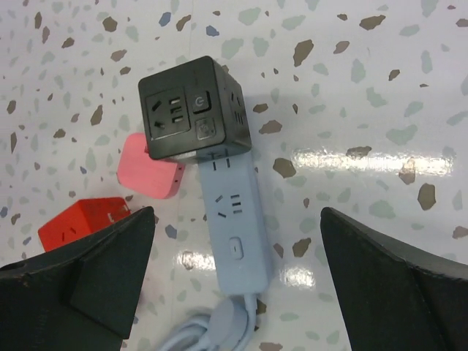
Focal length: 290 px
**Question:** Give the lateral move that would center the gripper on the pale blue power strip at 241,246. Use a full sentence.
**Answer:** The lateral move that lines the hand up with the pale blue power strip at 241,246 is 3 millimetres right.

**Question:** Depth reading at the pale blue power strip at 241,246? Use a full sentence.
**Answer:** Relative to the camera, the pale blue power strip at 241,246 sits at a depth of 237 millimetres.

**Question:** State whether the black cube socket at 192,102 appears left or right of the gripper. Use a full sentence.
**Answer:** To grasp the black cube socket at 192,102, the jaws have to slide left.

**Question:** Camera-to-black cube socket at 192,102 range? Use a full sentence.
**Answer:** The range from the camera to the black cube socket at 192,102 is 185 millimetres.

